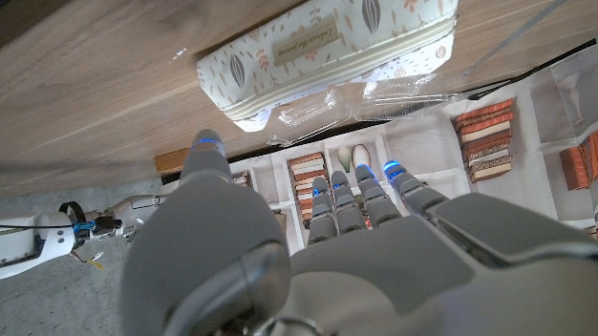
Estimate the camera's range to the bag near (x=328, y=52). about 6.0 inches
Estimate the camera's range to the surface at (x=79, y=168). about 19.0 inches
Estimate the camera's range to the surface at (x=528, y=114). about 23.7 inches
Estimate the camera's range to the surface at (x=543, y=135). about 23.3 inches
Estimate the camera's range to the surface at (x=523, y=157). about 24.4 inches
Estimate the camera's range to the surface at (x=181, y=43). about 6.7 inches
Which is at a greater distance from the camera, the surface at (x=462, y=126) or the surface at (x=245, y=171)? the surface at (x=245, y=171)
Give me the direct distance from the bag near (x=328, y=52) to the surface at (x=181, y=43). about 4.5 inches
